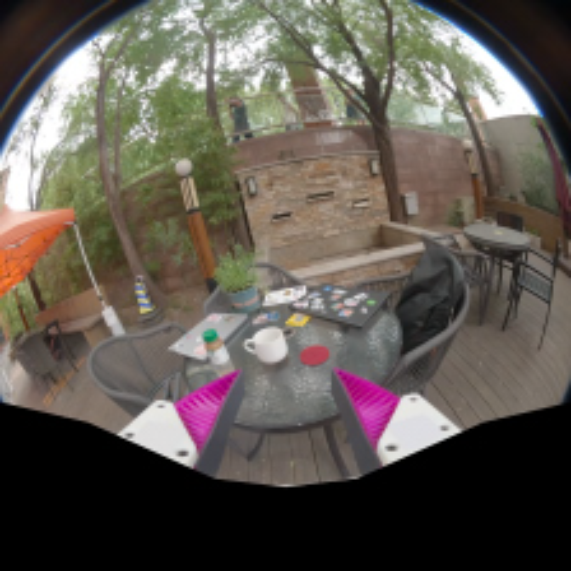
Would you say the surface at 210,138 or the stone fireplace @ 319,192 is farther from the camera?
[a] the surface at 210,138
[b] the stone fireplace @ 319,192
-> [b] the stone fireplace @ 319,192
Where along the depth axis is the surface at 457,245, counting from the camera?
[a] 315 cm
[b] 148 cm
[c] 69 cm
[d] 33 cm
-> [b] 148 cm
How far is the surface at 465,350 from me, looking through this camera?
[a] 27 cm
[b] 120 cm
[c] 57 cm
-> [b] 120 cm
